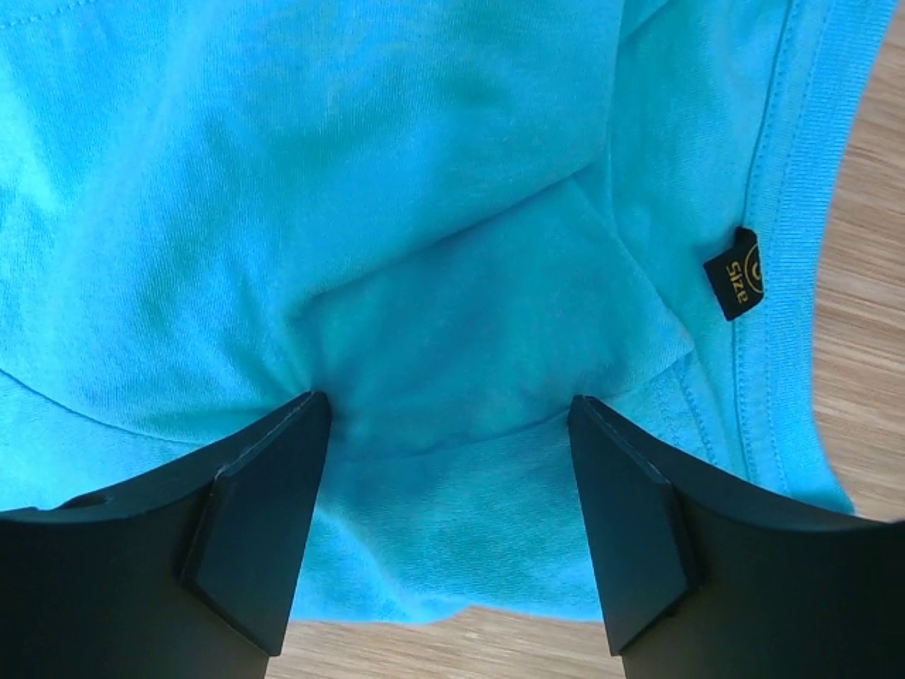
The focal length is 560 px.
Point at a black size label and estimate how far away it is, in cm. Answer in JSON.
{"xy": [736, 273], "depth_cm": 13.6}
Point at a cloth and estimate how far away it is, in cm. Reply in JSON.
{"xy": [426, 184], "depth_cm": 12.8}
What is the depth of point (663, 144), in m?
0.13
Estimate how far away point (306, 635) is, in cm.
18.3
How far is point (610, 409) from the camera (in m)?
0.13
